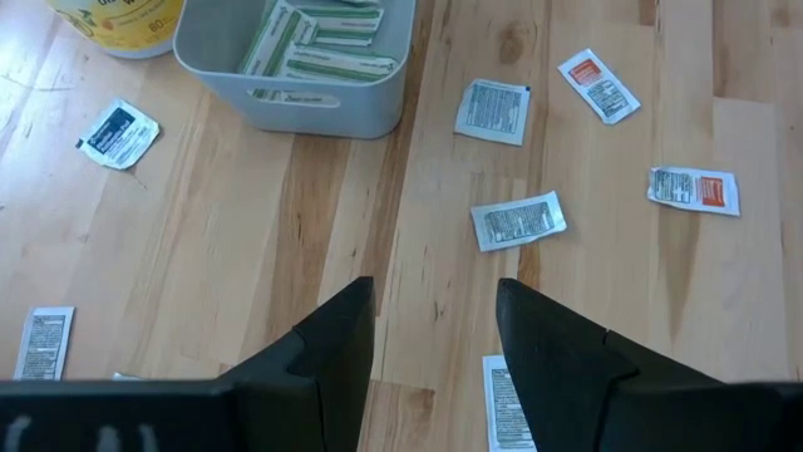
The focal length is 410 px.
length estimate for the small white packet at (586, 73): 0.06 metres
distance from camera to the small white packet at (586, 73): 0.31 metres
